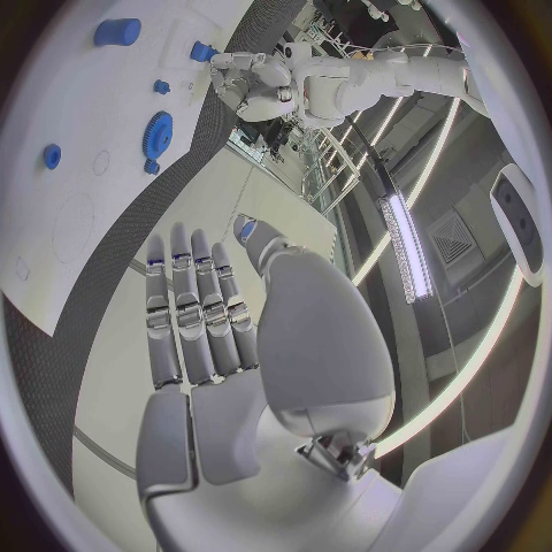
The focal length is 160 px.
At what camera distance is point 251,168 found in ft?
3.750

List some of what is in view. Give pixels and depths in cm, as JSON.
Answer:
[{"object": "blue gear", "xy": [158, 131], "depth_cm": 13.6}]

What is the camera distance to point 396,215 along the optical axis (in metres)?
0.523
